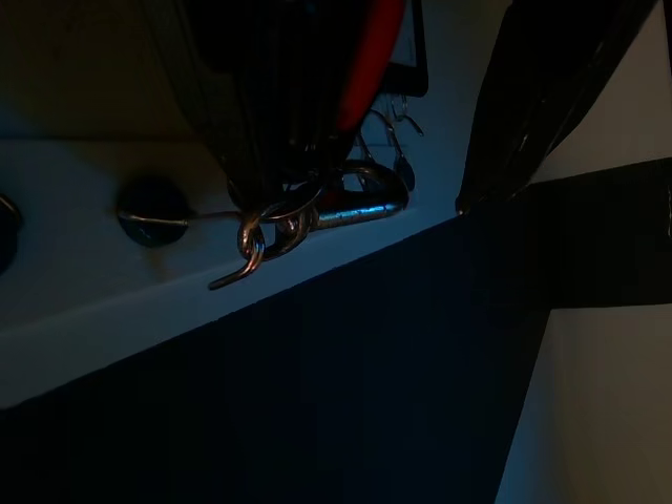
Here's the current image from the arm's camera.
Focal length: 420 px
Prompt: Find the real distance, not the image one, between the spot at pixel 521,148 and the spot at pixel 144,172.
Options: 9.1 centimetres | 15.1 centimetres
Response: 9.1 centimetres

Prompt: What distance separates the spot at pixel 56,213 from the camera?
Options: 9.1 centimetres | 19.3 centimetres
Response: 9.1 centimetres

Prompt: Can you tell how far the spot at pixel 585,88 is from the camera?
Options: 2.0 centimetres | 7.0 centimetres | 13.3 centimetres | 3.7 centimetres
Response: 7.0 centimetres

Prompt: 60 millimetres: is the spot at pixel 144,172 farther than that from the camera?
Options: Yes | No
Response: Yes

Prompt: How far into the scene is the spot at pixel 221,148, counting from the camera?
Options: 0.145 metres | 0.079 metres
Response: 0.079 metres

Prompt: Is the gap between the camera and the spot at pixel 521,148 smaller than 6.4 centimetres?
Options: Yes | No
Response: No

